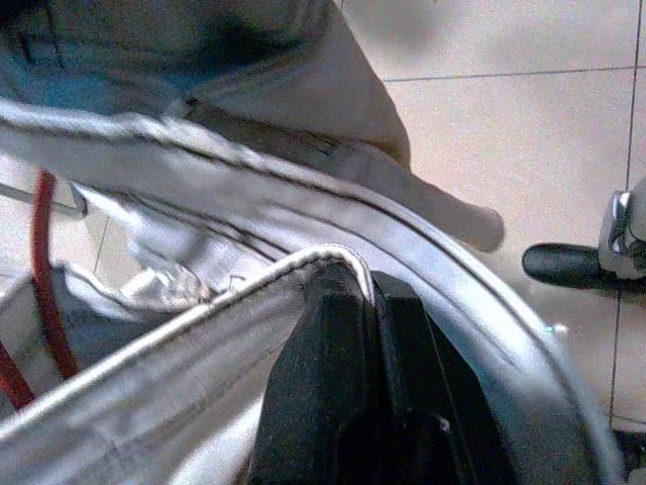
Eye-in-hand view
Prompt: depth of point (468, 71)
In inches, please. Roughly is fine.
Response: 31 in

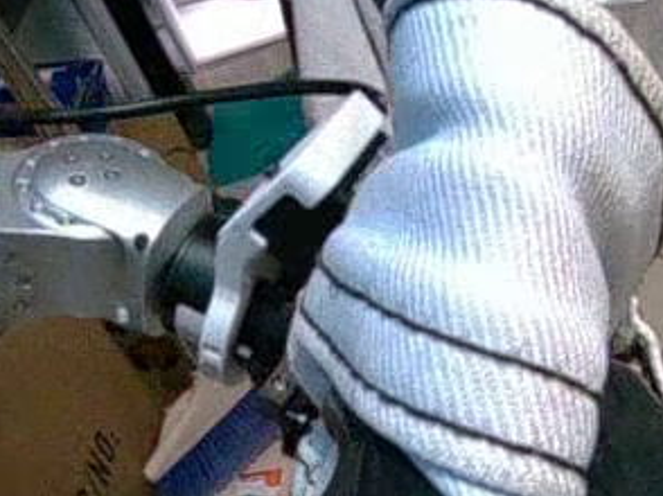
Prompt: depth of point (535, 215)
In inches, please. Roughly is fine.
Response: 3 in

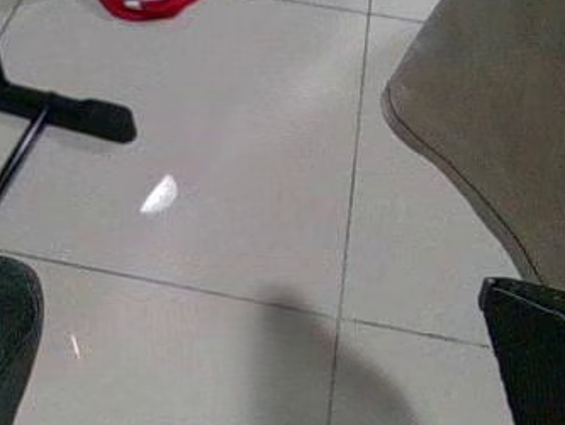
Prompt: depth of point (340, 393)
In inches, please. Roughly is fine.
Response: 31 in

